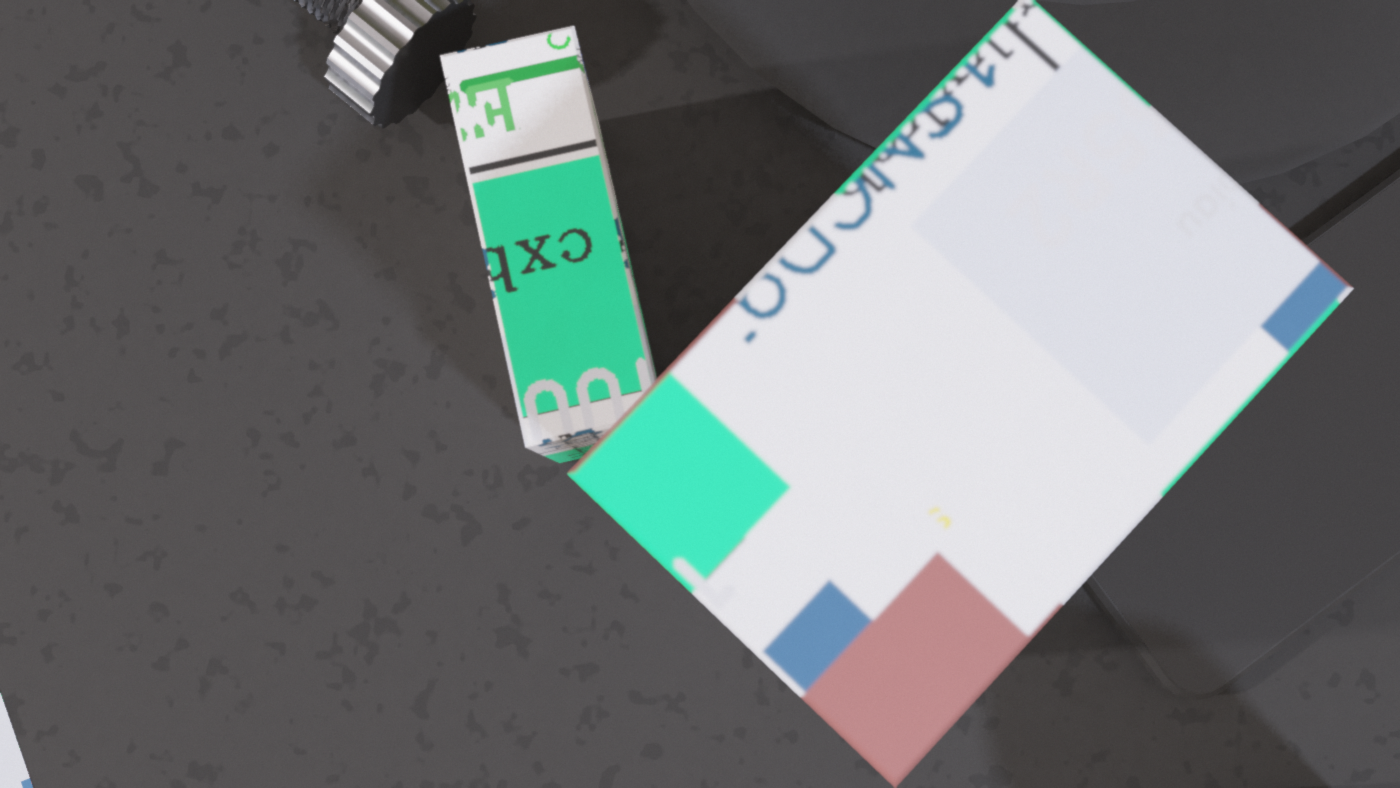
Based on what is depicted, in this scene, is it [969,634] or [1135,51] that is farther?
[1135,51]

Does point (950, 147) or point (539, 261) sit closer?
point (950, 147)

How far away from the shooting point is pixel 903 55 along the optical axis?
1.182 ft

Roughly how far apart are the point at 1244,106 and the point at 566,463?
0.189 m

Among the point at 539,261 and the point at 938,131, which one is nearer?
the point at 938,131

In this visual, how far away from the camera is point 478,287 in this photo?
36.8cm

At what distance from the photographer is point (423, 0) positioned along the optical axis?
338 mm

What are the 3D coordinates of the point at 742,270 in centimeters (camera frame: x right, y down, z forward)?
(1.1, -3.1, 36.8)

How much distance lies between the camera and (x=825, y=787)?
1.168 feet

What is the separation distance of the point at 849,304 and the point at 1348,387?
0.680 ft

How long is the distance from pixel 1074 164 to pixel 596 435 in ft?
0.430

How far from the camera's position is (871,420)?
201mm

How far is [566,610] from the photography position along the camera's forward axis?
0.360 meters

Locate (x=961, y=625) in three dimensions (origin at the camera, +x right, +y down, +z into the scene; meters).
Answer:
(0.036, 0.032, 0.199)

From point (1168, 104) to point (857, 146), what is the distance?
0.077m

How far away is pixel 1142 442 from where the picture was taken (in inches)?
7.92

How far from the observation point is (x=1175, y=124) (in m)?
0.357

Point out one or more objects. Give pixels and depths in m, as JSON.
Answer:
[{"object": "box", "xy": [550, 238], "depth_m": 0.296}]
